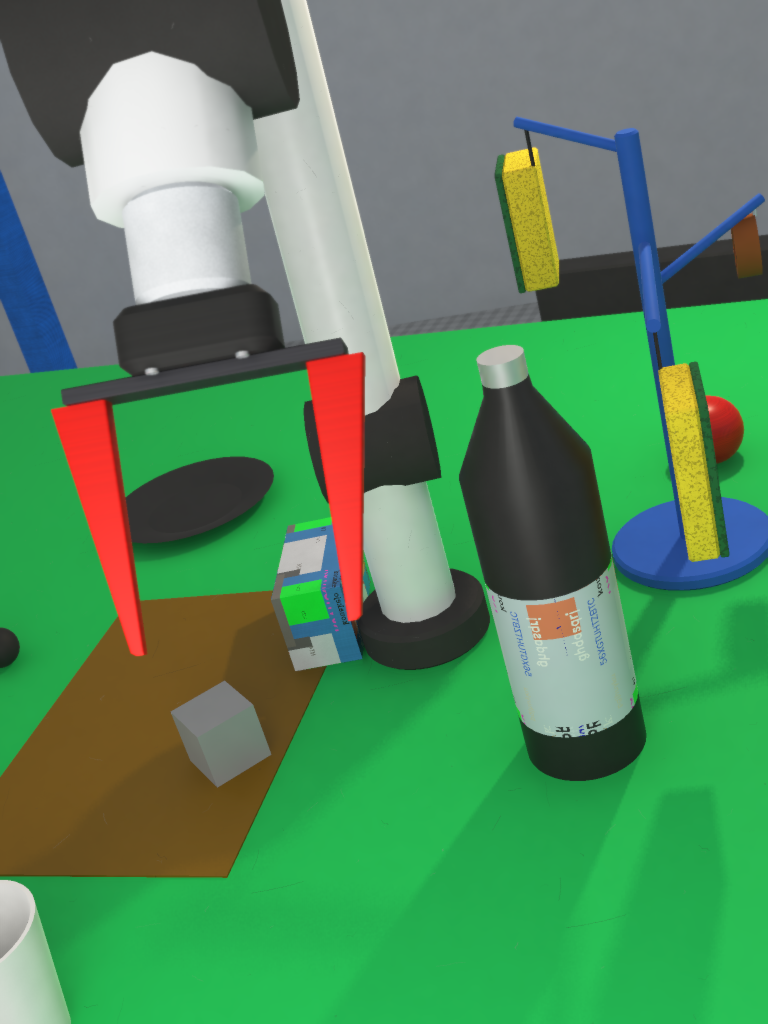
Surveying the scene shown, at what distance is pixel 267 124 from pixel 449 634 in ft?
1.40

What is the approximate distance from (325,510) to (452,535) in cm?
17.8

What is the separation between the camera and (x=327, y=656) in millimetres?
1107

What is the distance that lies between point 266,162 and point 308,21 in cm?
10.4

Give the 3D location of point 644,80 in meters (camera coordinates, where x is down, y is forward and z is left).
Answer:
(-1.365, 4.051, -0.824)

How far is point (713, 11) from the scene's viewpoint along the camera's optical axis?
390.6cm

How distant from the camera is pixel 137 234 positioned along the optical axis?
46.8 centimetres

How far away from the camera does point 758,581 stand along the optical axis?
106.4cm

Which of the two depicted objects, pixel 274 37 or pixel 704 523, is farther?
pixel 704 523

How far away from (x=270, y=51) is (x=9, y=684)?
89.2 cm

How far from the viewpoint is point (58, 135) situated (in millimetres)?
478

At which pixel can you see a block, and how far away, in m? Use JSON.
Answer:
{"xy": [221, 733], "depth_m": 0.989}

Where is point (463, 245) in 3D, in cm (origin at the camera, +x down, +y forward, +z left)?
(-92.8, 445.8, -27.7)

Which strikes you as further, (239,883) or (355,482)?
(239,883)

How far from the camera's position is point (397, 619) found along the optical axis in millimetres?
1082

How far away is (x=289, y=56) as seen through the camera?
511 millimetres

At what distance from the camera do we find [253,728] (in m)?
1.00

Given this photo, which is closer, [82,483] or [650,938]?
[82,483]
